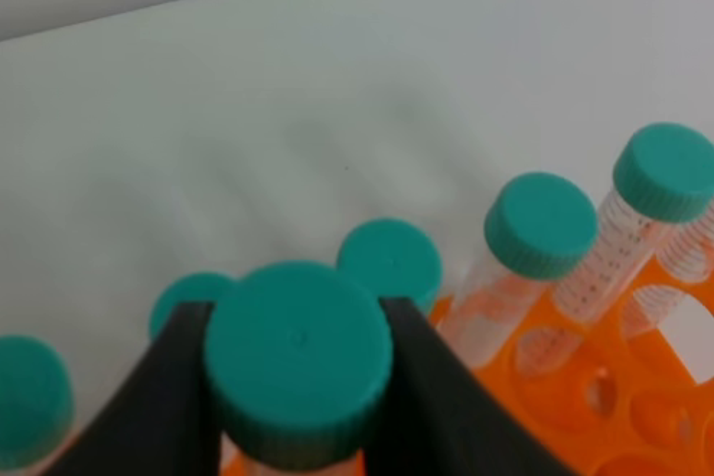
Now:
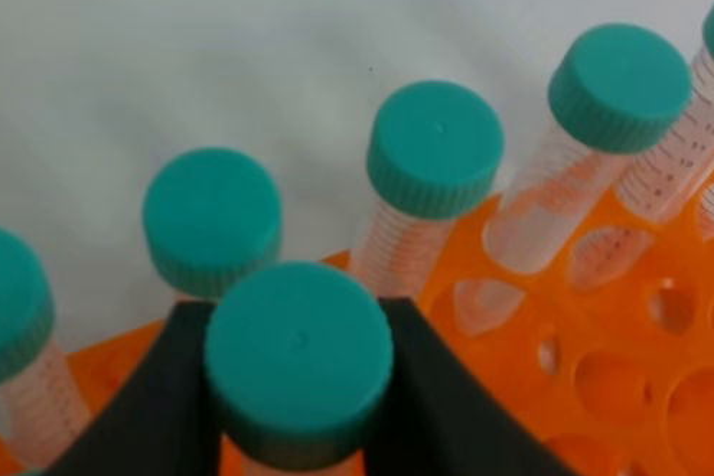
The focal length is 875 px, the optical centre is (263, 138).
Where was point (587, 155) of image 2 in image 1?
[515, 277]
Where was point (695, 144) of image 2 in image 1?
[611, 263]
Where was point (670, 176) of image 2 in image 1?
[592, 287]
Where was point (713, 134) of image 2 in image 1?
[625, 256]
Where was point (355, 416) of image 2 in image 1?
on the gripper
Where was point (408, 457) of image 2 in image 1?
on the gripper
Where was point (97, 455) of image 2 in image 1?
on the gripper
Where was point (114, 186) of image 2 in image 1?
[111, 268]
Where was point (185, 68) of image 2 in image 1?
[178, 159]
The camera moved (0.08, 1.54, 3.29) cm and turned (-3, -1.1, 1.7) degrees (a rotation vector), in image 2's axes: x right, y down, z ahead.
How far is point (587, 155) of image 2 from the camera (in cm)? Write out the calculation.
Match in image 1: (515, 277)
Lens distortion: small
With the camera's turn undone = (515, 277) rotated by (3, 1.1, -1.7) degrees = (535, 223)
Disparity in y = 223 − 155 = 68 px
Pixels from centre = 223 − 138 = 85 px
Depth = (focal length × move down − pixels from centre × move ahead) ÷ disparity = (875 × 1.54 − 85 × 3.29) ÷ 68 = (1347.5 − 279.65) ÷ 68 = 1067.85 ÷ 68 = 15.7 cm
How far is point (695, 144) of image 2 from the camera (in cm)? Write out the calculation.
Match in image 1: (611, 263)
Lens distortion: small
With the camera's turn undone = (611, 263) rotated by (3, 1.1, -1.7) degrees = (631, 207)
Disparity in x = 631 − 695 = -64 px
Pixels from centre = 631 − 263 = 368 px
Depth = (focal length × move right − pixels from centre × move ahead) ÷ disparity = (875 × 0.08 − 368 × 3.29) ÷ (-64) = (70 − 1210.72) ÷ (-64) = -1140.72 ÷ (-64) = 17.8 cm
